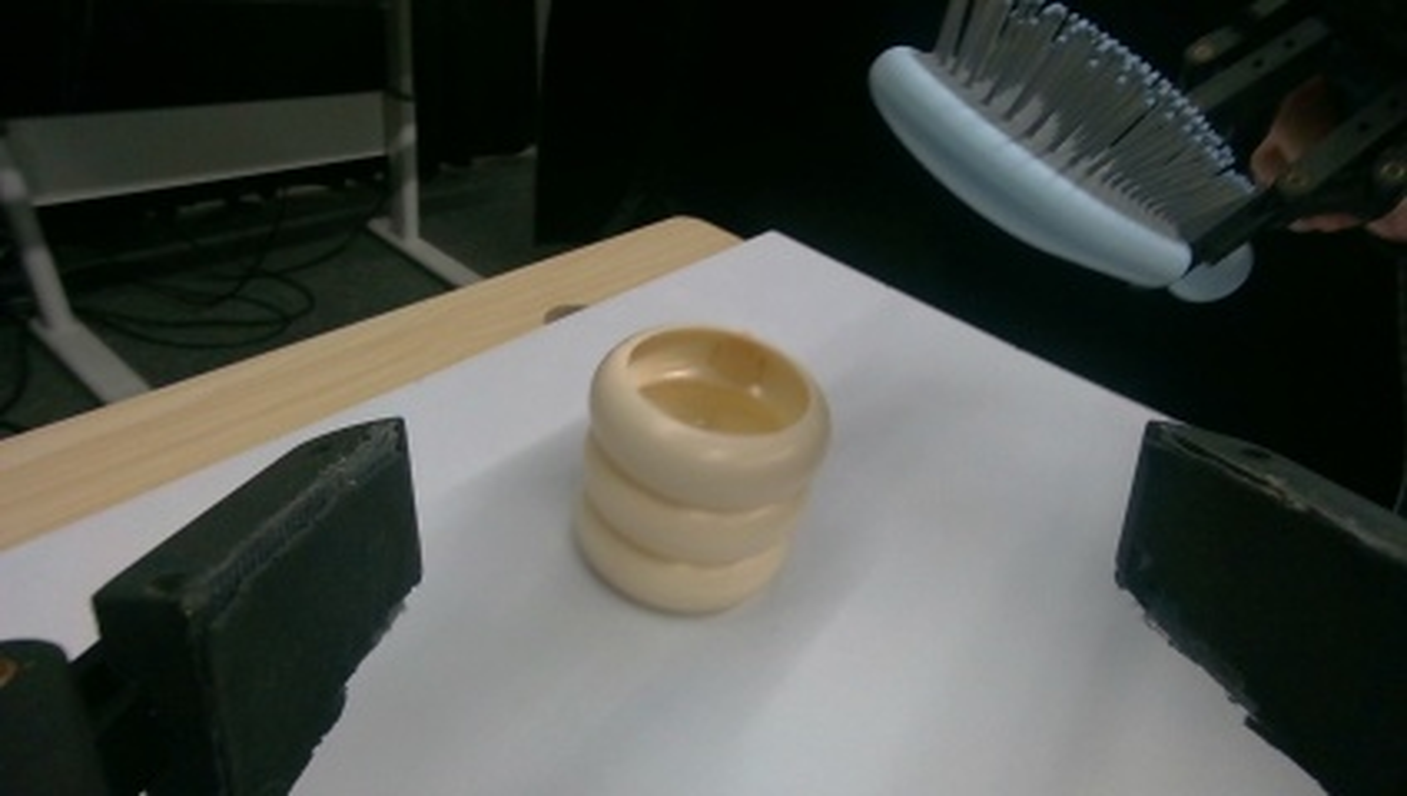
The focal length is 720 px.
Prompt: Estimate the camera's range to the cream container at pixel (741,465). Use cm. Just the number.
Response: 27.0

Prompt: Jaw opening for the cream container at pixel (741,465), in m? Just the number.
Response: 0.093

